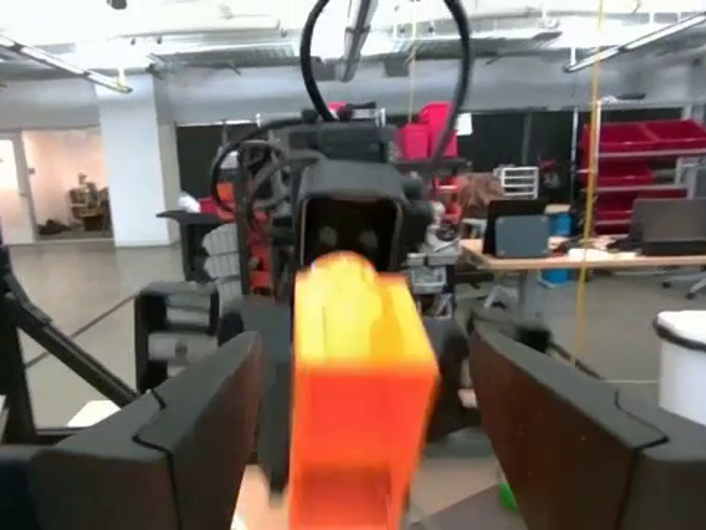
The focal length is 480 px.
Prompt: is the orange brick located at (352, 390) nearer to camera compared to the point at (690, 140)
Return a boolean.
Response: true

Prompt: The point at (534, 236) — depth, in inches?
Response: 85.0

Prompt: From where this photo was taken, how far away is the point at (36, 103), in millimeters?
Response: 4728

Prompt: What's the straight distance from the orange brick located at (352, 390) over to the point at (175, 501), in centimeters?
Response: 5.6

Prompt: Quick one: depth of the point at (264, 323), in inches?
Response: 7.5

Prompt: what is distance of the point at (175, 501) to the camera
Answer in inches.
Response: 2.3

